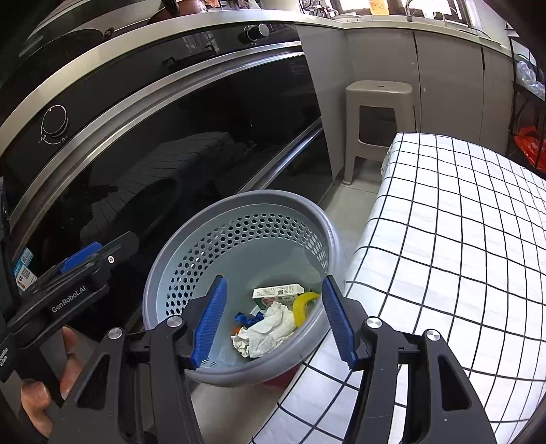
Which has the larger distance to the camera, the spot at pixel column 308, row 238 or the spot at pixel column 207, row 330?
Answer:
the spot at pixel column 308, row 238
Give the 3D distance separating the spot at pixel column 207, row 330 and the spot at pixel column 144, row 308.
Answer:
204 millimetres
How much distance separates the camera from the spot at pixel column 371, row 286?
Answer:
188 millimetres
